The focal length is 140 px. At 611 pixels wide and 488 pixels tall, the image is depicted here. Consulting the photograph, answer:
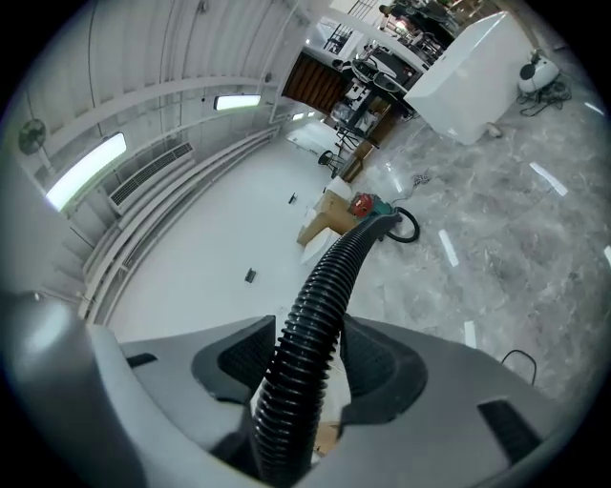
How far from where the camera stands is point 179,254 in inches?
60.59

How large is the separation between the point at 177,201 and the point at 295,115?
503.1cm

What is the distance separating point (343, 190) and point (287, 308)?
8.377 ft

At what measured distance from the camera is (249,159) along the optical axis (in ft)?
9.781

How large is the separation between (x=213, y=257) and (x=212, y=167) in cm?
155.8

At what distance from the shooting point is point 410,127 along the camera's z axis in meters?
1.687

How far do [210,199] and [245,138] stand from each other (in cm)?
155.4

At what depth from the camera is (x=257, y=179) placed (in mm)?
2773

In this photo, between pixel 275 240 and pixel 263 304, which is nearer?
pixel 263 304

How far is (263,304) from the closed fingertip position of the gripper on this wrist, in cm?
189.3

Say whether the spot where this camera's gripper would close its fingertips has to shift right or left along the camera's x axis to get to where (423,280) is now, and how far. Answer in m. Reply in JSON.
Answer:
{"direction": "right", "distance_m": 0.806}

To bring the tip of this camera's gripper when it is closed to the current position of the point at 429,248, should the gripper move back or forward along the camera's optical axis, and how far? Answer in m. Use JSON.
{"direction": "forward", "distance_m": 0.778}

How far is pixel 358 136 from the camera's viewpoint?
3.527 meters

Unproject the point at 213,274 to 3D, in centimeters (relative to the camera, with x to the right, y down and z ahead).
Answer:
(-121.7, 38.0, 164.8)

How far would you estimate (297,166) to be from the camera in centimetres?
365.3

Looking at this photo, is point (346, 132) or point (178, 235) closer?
point (178, 235)

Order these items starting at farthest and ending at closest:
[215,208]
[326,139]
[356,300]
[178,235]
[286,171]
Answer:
[326,139], [286,171], [215,208], [178,235], [356,300]

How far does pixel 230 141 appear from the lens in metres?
2.504

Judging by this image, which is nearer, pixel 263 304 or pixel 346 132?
pixel 263 304

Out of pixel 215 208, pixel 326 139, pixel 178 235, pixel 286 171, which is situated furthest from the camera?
pixel 326 139

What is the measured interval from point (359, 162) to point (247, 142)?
8.668ft

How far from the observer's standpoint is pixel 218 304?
1.518 meters

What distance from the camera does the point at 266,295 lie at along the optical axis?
72.20 inches

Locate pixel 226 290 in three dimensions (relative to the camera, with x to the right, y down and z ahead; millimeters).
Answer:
(-1025, 567, 1642)

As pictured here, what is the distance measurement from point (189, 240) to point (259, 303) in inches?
51.65

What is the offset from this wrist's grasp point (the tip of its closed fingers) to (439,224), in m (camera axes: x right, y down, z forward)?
(1.001, -0.213, 0.751)

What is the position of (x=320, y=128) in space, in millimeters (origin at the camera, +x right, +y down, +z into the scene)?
(652, -6144, 6291)
